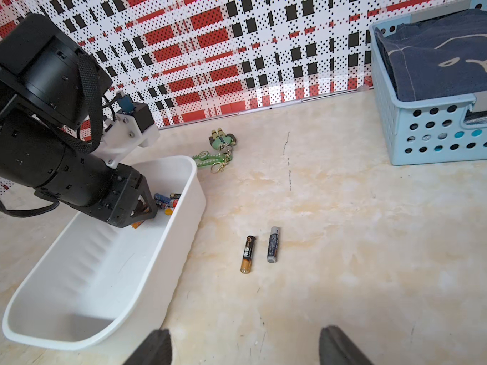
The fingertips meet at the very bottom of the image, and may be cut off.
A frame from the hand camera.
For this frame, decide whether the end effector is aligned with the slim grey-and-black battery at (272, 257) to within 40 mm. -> No.
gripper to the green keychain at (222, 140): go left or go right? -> left
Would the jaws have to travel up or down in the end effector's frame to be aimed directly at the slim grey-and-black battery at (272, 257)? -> down
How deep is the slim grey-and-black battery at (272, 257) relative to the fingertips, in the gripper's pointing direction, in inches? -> 6.1
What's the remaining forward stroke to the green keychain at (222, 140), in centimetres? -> 39.5
